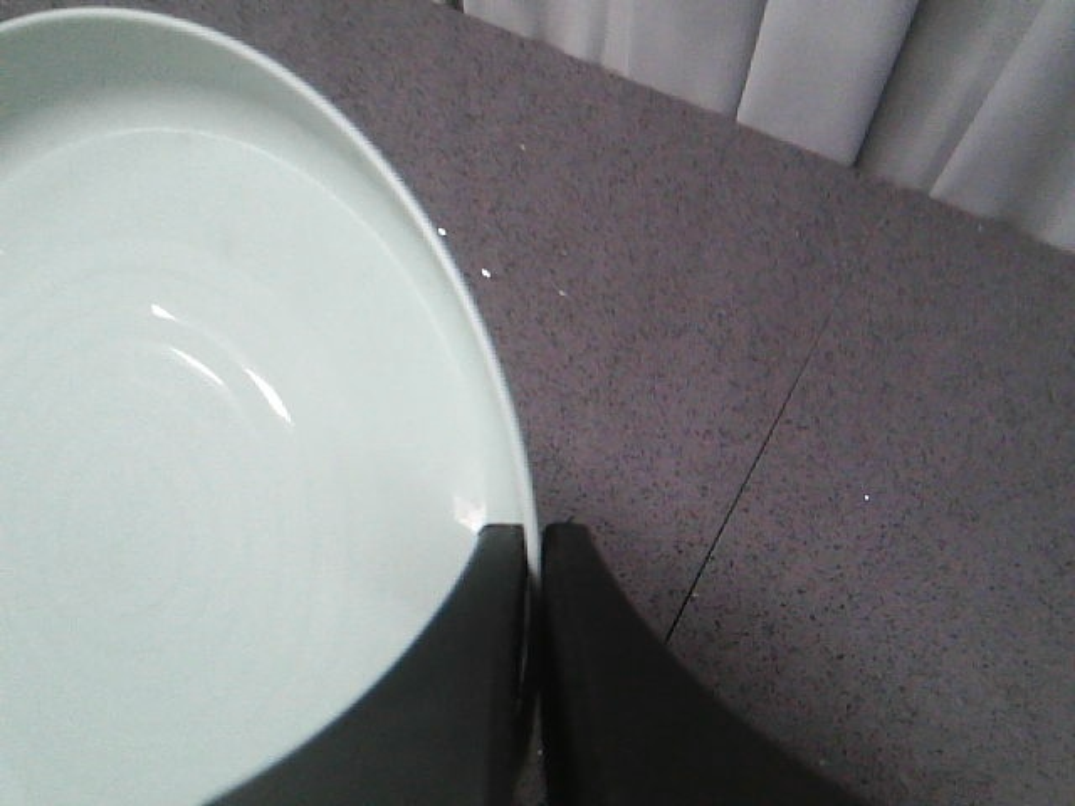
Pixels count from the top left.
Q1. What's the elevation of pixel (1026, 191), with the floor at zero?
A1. about 1.1 inches

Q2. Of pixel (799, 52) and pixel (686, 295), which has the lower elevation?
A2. pixel (686, 295)

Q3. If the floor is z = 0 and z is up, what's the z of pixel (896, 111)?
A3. about 2.0 inches

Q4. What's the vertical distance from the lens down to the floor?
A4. about 17.0 inches

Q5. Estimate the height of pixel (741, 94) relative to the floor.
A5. about 0.9 inches

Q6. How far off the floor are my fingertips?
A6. about 12.4 inches

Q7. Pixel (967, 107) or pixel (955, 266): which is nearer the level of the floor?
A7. pixel (955, 266)

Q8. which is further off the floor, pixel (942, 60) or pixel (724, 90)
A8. pixel (942, 60)

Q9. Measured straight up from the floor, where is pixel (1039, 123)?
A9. about 3.1 inches

